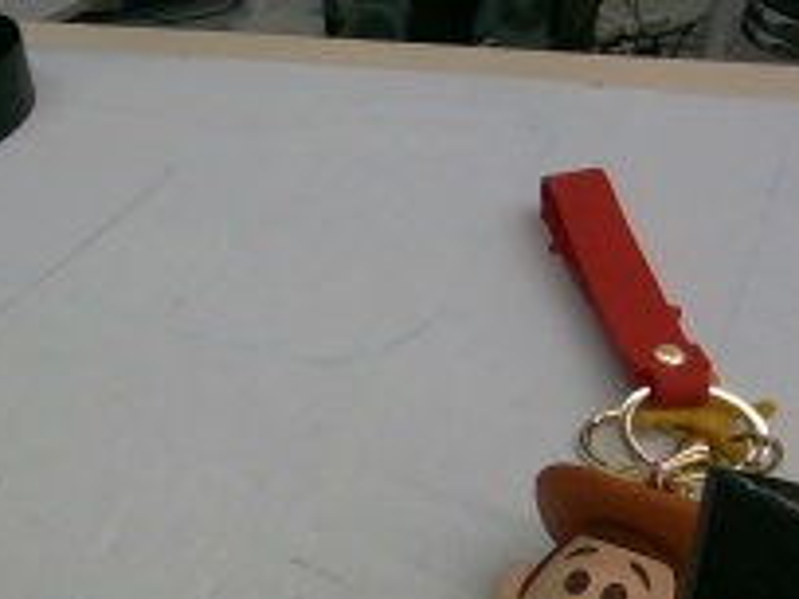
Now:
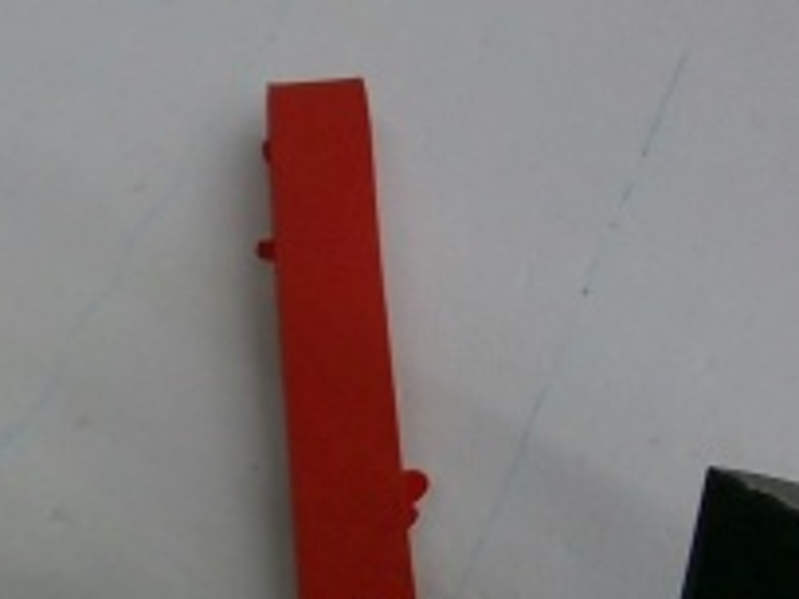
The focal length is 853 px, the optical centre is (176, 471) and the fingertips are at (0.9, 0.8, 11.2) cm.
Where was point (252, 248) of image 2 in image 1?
[543, 251]
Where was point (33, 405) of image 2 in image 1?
[433, 315]
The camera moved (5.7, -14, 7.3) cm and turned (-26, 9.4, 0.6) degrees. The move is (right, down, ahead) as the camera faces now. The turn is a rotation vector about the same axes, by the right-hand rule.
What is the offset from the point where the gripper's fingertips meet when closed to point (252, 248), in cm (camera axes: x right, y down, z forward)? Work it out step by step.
In image 1: (543, 251)
Lens distortion: small
Without the rotation = (543, 251) rotated by (26, -9.4, -0.6) degrees = (451, -227)
Parallax in y = -227 − 248 = -475 px
Pixels from centre = -227 − 471 = -698 px
Depth = (focal length × move down − pixels from centre × move ahead) ÷ parallax = (853 × (-14) − (-698) × 7.3) ÷ (-475) = (-11942 − (-5095.4)) ÷ (-475) = -6846.6 ÷ (-475) = 14.4 cm
Right of the camera = (x − centre x) × depth ÷ focal length = (252 − 176) × 14.4 ÷ 853 = 1.3 cm
Down from the camera = (y − centre y) × depth ÷ focal length = (248 − 471) × 14.4 ÷ 853 = -3.8 cm
From the fingertips = (right, down, depth) − fingertips = (1.3, -3.8, 14.4) − (0.9, 0.8, 11.2) = (0.4, -4.6, 3.2) cm
Between the fingers? no
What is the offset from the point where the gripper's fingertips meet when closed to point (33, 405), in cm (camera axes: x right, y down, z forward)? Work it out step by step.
In image 1: (433, 315)
Lens distortion: small
Without the rotation = (433, 315) rotated by (26, -9.4, -0.6) degrees = (318, -143)
Parallax in y = -143 − 405 = -548 px
Pixels from centre = -143 − 471 = -614 px
Depth = (focal length × move down − pixels from centre × move ahead) ÷ parallax = (853 × (-14) − (-614) × 7.3) ÷ (-548) = (-11942 − (-4482.2)) ÷ (-548) = -7459.8 ÷ (-548) = 13.6 cm
Right of the camera = (x − centre x) × depth ÷ focal length = (33 − 176) × 13.6 ÷ 853 = -2.3 cm
Down from the camera = (y − centre y) × depth ÷ focal length = (405 − 471) × 13.6 ÷ 853 = -1.1 cm
From the fingertips = (right, down, depth) − fingertips = (-2.3, -1.1, 13.6) − (0.9, 0.8, 11.2) = (-3.2, -1.9, 2.4) cm
Between the fingers? no
